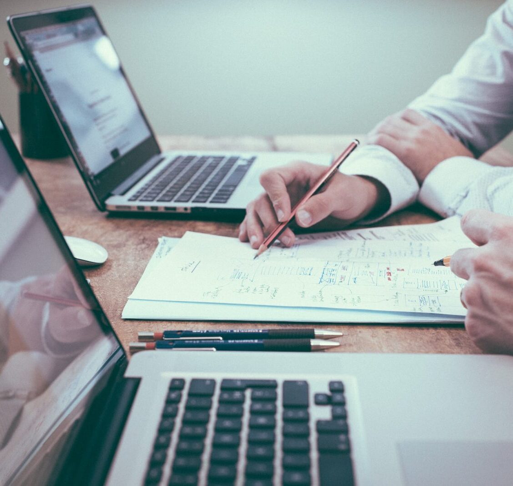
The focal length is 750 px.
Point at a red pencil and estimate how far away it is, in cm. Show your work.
Location: (307, 197)
Edge pixels: (253, 258), (357, 140)
Apparent span = sqrt((357 - 253)^2 + (258 - 140)^2) = 157 px
Physical span: about 12.6 cm
Distance = focal length * physical span / apparent span = 750 * 12.6 / 157 = 60.2 cm
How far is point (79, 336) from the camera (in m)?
0.438
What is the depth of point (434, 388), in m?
0.433
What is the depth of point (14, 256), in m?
0.404
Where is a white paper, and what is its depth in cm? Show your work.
Location: (313, 272)
Edge pixels: (139, 282), (462, 280)
Apparent span = sqrt((462 - 139)^2 + (282 - 280)^2) = 323 px
Physical span: about 23.4 cm
Distance = focal length * physical span / apparent span = 750 * 23.4 / 323 = 54.3 cm
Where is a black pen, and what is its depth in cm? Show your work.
Location: (237, 345)
Edge pixels: (129, 345), (338, 344)
Apparent span = sqrt((338 - 129)^2 + (345 - 344)^2) = 209 px
Physical span: about 13.1 cm
Distance = focal length * physical span / apparent span = 750 * 13.1 / 209 = 47.0 cm
